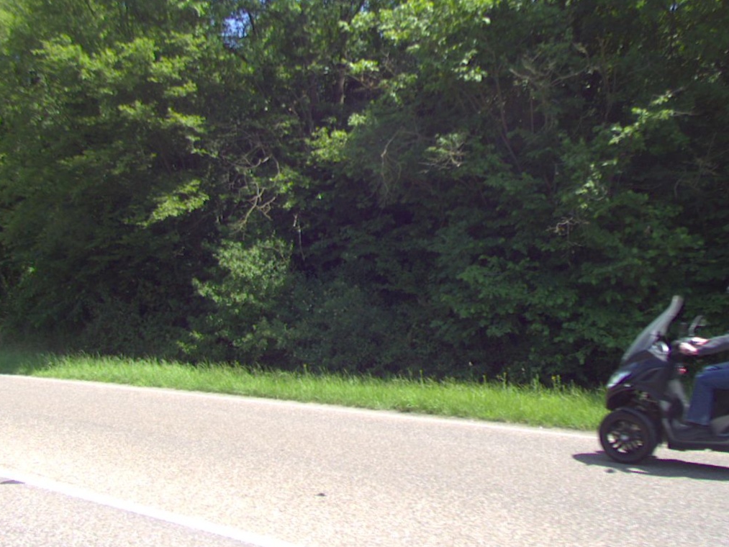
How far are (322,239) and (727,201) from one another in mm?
7923

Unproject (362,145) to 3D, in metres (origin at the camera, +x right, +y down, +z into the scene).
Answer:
(-0.06, -2.48, 14.44)

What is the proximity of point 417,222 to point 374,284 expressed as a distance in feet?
9.78

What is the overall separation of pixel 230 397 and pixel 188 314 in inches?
308

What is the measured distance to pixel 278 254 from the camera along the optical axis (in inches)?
645

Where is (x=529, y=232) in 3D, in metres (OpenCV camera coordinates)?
(2.88, -0.69, 12.81)

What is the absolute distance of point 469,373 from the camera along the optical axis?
12.9 meters

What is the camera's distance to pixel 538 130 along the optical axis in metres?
14.7

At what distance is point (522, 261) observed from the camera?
1254 cm

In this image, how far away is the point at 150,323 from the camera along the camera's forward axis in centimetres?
1848

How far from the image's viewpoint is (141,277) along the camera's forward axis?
19662 mm

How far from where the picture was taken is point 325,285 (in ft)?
52.7

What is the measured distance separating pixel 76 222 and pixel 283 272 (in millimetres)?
6598

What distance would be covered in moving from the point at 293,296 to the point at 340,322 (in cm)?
201

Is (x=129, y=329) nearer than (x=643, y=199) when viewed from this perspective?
No

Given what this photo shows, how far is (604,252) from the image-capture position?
1310cm

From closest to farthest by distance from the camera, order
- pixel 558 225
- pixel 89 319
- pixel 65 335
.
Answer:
1. pixel 558 225
2. pixel 89 319
3. pixel 65 335

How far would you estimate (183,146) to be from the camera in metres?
16.7

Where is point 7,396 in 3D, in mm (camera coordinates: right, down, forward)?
(-5716, 1911, 11189)

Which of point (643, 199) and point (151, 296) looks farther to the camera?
point (151, 296)

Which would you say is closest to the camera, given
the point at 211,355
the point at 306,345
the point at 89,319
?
the point at 306,345

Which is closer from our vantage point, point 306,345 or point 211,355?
point 306,345

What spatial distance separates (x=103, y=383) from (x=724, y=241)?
36.7 feet
